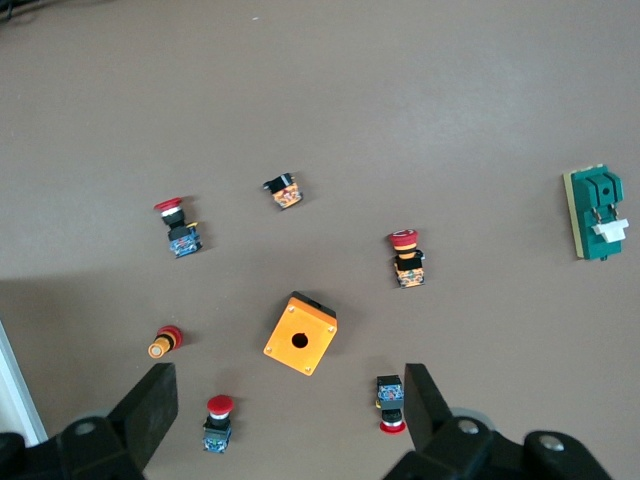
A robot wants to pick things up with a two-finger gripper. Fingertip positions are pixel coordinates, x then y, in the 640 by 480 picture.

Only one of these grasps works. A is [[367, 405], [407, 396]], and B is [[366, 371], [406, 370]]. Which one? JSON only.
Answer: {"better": "A", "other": "slips"}

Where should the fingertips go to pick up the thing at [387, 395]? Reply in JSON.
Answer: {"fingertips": [[370, 402], [402, 400]]}

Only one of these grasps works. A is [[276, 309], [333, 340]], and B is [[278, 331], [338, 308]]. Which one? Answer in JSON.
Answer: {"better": "A", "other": "finger_hits_object"}

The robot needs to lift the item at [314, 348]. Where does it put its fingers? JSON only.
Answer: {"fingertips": [[272, 316], [330, 345]]}

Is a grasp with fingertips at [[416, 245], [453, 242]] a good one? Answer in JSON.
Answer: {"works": false, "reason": "finger_hits_object"}

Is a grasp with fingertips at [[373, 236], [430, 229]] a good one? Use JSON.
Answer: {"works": true}

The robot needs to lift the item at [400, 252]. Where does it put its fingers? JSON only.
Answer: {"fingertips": [[386, 261], [428, 253]]}

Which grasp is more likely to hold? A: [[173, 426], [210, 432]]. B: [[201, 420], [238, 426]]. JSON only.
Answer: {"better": "B", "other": "finger_hits_object"}

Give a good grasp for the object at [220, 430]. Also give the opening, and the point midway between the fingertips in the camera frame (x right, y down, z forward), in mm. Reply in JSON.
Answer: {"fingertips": [[201, 417], [239, 422]], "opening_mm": 58, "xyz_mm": [-156, 269, 589]}

